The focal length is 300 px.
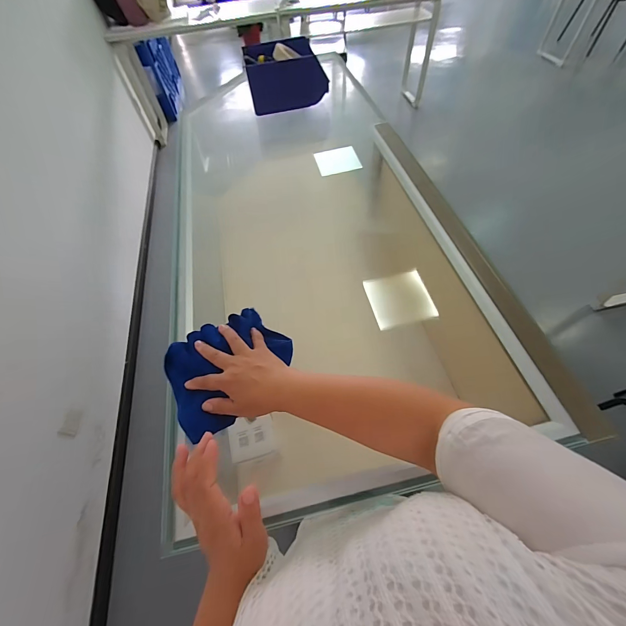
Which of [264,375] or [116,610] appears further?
[116,610]

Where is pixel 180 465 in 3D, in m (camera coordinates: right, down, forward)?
(-0.140, 0.160, 0.319)

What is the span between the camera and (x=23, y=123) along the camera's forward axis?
44.08 inches

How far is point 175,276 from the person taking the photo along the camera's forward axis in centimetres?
55.8

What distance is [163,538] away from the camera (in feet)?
1.141

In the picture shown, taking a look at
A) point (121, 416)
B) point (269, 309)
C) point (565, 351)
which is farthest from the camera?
point (565, 351)

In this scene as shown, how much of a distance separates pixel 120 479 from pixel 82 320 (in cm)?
71.9

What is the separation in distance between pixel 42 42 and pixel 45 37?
63 mm

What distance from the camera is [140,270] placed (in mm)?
1966

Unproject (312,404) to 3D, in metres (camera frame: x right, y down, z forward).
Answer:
(-0.001, 0.108, 0.355)

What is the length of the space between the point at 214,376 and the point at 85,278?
1324 mm

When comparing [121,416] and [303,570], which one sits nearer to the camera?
[303,570]

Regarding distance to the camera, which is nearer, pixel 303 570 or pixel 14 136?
pixel 303 570

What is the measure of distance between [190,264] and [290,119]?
0.700 meters

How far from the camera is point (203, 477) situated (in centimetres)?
29.3

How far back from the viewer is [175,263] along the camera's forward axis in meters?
0.579

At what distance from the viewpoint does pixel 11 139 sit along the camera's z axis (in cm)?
105.9

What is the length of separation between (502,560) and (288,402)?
233 mm

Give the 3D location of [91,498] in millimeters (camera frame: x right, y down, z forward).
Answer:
(-850, 713, 1163)

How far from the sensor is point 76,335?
4.047ft

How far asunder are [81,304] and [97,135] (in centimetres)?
101.9

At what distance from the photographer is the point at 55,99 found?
4.290 ft

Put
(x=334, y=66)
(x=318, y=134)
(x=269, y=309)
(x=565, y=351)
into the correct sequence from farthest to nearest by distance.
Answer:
(x=565, y=351) > (x=334, y=66) > (x=318, y=134) > (x=269, y=309)
